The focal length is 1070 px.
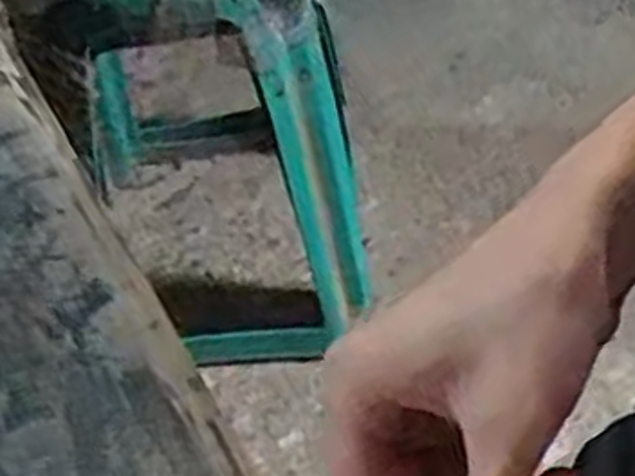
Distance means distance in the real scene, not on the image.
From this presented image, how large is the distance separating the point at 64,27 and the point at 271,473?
21.53 inches

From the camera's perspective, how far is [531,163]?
155.9 centimetres

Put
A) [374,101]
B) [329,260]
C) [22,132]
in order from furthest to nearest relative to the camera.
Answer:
1. [374,101]
2. [329,260]
3. [22,132]

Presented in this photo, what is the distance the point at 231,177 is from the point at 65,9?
0.58 meters

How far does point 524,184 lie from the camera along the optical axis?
154.8cm

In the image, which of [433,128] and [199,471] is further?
[433,128]

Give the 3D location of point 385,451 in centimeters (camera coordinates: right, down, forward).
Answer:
(2.0, 6.3, 32.0)

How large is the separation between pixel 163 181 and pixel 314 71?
0.43m

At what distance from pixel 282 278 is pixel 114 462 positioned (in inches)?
40.50

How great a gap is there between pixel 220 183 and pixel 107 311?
1.06 meters

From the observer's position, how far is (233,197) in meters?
1.48

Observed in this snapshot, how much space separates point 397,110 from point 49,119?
111.3 cm

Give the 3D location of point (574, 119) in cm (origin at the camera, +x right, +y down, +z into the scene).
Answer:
(39.5, -18.2, 162.5)

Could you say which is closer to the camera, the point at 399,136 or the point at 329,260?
the point at 329,260

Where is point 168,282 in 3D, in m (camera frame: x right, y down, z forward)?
(-0.190, 0.056, 1.399)

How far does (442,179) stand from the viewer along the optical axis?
1510 millimetres

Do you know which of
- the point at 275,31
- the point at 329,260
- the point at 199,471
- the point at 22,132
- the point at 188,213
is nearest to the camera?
the point at 199,471

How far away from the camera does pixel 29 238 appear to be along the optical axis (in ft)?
1.50

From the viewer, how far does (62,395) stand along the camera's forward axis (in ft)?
1.36

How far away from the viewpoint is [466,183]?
1510mm

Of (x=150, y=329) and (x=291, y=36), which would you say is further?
(x=291, y=36)

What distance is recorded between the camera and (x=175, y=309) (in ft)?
4.43

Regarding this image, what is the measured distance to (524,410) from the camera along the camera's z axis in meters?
0.29
